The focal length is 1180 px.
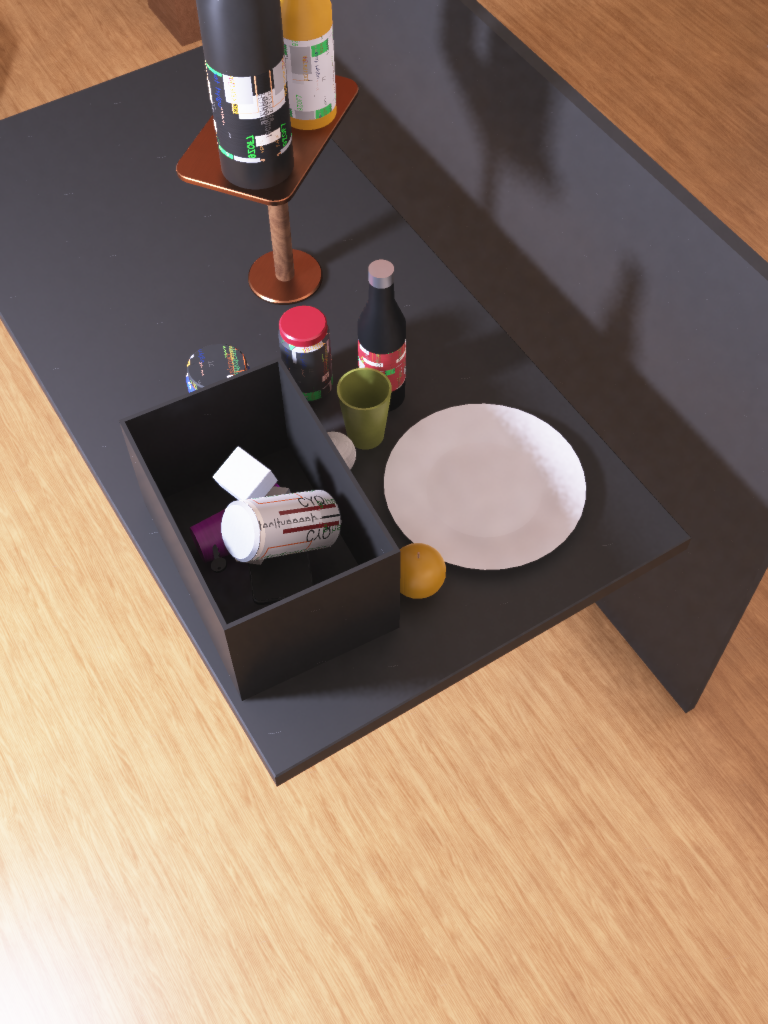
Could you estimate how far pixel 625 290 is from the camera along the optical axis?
5.404 ft

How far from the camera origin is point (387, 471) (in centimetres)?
148.0

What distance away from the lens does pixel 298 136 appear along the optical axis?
1.454 meters

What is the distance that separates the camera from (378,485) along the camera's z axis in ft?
4.883

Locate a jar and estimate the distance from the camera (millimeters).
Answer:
(307, 350), 1472 millimeters

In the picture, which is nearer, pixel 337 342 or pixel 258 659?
pixel 258 659

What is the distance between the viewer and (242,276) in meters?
1.688

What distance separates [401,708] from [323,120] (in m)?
0.719

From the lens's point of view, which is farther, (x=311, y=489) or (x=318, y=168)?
(x=318, y=168)

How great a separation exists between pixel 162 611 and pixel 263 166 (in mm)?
1054

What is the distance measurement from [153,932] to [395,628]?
83.5cm

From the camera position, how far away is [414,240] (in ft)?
5.663

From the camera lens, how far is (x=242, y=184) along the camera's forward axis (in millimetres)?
1399

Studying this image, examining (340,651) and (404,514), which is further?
(404,514)

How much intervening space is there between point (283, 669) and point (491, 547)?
296 mm

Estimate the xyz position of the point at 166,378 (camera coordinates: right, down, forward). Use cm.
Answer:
(-29.1, -17.9, 158.6)

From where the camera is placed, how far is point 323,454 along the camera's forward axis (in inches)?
53.42

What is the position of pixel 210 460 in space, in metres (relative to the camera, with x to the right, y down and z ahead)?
(-0.214, -0.064, 1.462)

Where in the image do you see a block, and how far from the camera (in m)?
(245,476), 1.315 m
